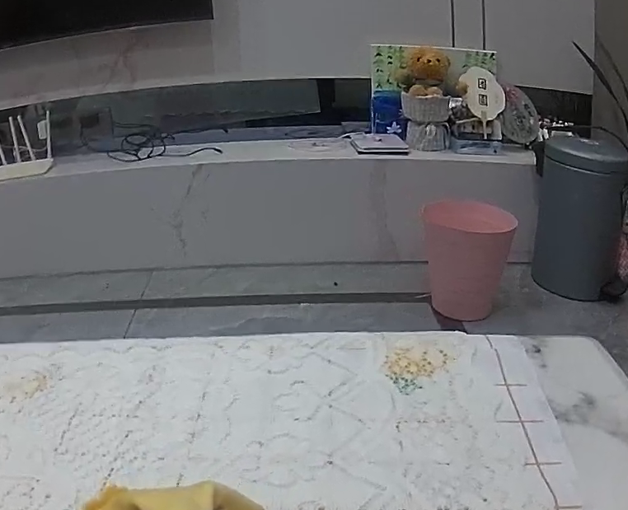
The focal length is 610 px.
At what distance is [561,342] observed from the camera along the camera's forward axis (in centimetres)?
53.2

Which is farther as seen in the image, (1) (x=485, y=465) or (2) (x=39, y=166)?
(2) (x=39, y=166)

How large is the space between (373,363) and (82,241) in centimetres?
133.4

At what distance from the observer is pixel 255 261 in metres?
1.682

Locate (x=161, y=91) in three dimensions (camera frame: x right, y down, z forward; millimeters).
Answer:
(-432, -499, 1770)

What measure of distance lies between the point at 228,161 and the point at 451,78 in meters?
0.698

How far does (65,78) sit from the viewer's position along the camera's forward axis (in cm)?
170.5

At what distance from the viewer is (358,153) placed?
1.640 m

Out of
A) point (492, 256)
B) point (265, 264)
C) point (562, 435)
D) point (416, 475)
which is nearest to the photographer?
point (416, 475)

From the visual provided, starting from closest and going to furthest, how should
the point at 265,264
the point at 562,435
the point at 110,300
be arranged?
the point at 562,435 < the point at 110,300 < the point at 265,264

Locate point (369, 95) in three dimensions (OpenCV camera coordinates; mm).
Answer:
(177, -481, 1822)

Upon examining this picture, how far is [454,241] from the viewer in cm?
131.9

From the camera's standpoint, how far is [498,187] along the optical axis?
1.635 meters

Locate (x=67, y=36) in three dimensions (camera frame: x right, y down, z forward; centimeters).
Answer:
(-65.4, -64.3, 156.8)

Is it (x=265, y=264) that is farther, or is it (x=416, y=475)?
(x=265, y=264)

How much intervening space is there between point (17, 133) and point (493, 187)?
1.383m

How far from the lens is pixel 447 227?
1311mm

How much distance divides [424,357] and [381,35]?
4.706ft

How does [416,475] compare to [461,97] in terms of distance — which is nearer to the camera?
[416,475]

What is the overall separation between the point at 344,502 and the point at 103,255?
144.2 cm

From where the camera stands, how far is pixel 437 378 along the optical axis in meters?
0.470

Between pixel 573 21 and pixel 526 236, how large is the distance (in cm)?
72.2

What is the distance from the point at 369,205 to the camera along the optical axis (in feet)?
5.386
